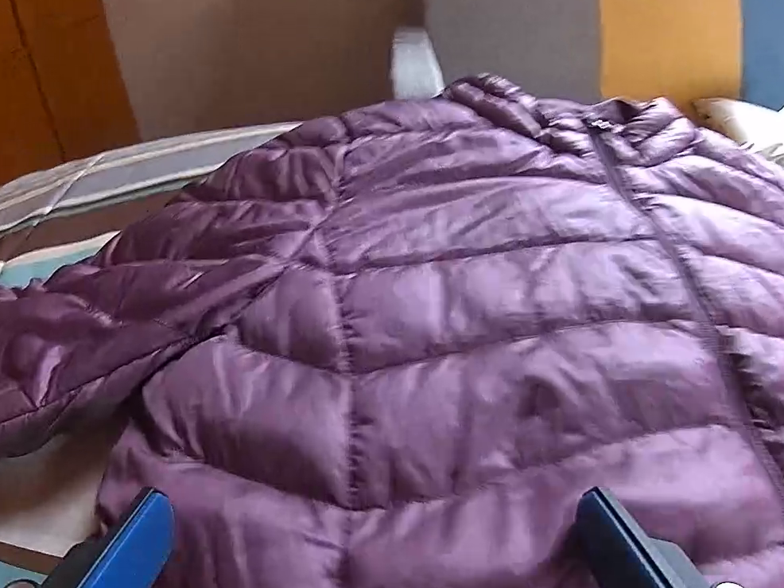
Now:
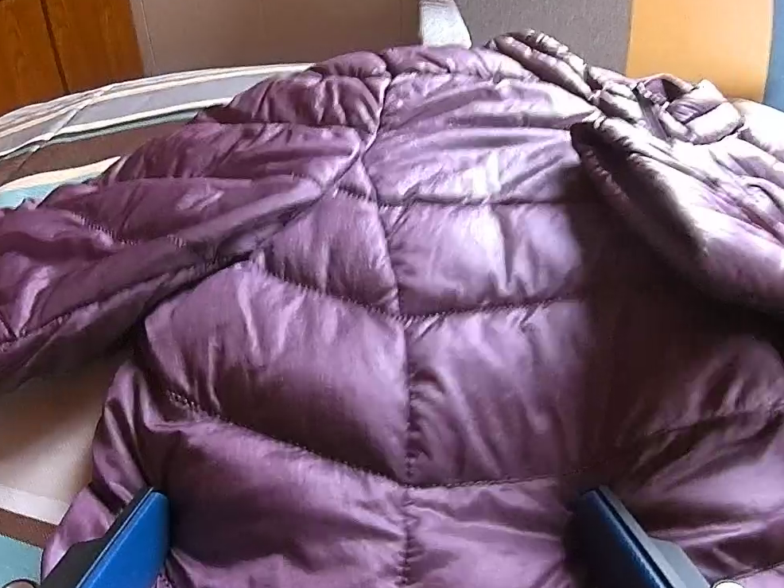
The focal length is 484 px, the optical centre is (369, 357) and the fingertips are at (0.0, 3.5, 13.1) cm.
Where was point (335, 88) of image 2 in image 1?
[297, 160]
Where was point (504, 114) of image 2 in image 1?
[452, 167]
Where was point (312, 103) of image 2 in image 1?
[277, 177]
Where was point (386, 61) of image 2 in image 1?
[345, 125]
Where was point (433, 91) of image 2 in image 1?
[386, 153]
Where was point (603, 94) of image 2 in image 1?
[551, 130]
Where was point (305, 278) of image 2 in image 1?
[269, 346]
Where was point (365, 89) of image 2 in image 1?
[324, 158]
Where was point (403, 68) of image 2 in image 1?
[360, 131]
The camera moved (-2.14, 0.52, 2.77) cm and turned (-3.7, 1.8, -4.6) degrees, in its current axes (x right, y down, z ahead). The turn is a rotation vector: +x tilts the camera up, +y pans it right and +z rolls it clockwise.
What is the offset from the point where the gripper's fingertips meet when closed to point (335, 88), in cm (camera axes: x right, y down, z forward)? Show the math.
In image 1: (297, 160)
Lens distortion: noticeable, but triangulation still works here
Corrected for the turn = (297, 160) rotated by (3.7, -1.8, 4.6) degrees = (297, 115)
Disparity in x = 297 - 335 = -38 px
Pixels from centre = 297 - 369 = -72 px
Depth = (focal length * move right - pixels from centre * move ahead) / disparity = (484 * (-2.14) - (-72) * 2.77) / (-38) = (-1035.76 - (-199.44)) / (-38) = -836.32 / (-38) = 22.0 cm
Right of the camera: about -1.8 cm
Down from the camera: about -13.7 cm
From the fingertips = (right, down, depth) - fingertips = (-1.8, -13.7, 22.0) - (0.0, 3.5, 13.1) = (-1.8, -17.2, 8.9) cm
Between the fingers? no
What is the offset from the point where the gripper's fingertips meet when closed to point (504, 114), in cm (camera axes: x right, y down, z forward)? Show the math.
In image 1: (452, 167)
Lens distortion: too large to triangulate
Depth by eye: about 21.5 cm
Right of the camera: about 6.8 cm
Down from the camera: about -12.3 cm
From the fingertips = (right, down, depth) - fingertips = (6.8, -12.3, 21.5) - (0.0, 3.5, 13.1) = (6.8, -15.8, 8.4) cm
Between the fingers? no
